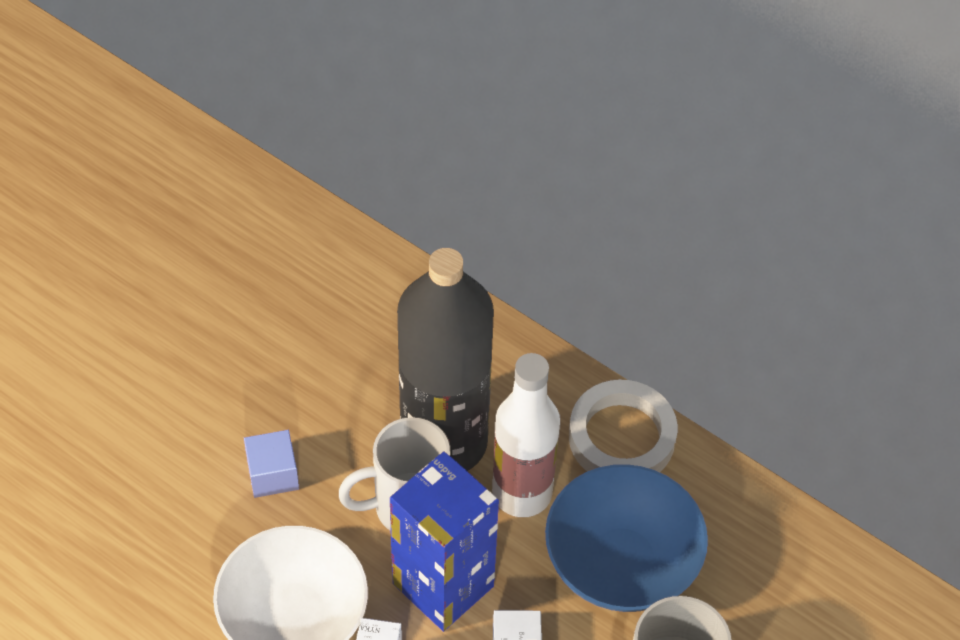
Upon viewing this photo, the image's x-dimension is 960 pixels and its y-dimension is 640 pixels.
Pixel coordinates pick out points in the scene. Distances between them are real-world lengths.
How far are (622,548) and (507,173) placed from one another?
146.7 centimetres

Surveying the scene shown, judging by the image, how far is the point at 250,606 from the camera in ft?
6.21

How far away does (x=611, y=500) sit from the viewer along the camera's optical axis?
1951 millimetres

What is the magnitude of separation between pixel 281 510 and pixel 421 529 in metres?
0.25

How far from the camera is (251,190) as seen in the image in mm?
2170

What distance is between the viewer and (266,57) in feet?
11.33

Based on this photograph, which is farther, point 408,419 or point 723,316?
point 723,316

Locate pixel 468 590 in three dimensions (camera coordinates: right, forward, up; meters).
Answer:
(-0.011, 1.865, -0.253)

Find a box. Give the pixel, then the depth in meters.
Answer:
(443, 540), 1.743 meters

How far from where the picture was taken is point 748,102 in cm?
341.8

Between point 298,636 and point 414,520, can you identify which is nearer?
point 414,520

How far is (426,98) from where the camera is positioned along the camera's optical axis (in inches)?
134.22

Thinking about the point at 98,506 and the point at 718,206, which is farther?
the point at 718,206

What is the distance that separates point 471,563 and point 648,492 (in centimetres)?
21.9

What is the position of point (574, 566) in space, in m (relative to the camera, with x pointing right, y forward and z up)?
(0.091, 1.918, -0.237)

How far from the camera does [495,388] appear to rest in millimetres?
2038

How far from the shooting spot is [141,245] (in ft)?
6.98

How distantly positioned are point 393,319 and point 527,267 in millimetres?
1154
